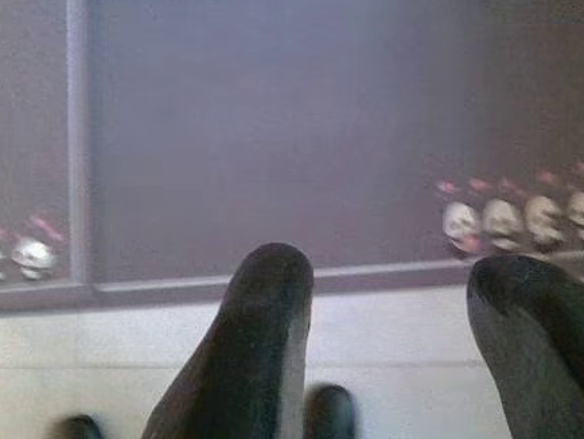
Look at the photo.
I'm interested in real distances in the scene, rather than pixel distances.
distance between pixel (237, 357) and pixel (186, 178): 26.0 in
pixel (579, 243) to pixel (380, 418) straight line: 12.5 in
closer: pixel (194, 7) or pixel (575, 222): pixel (575, 222)
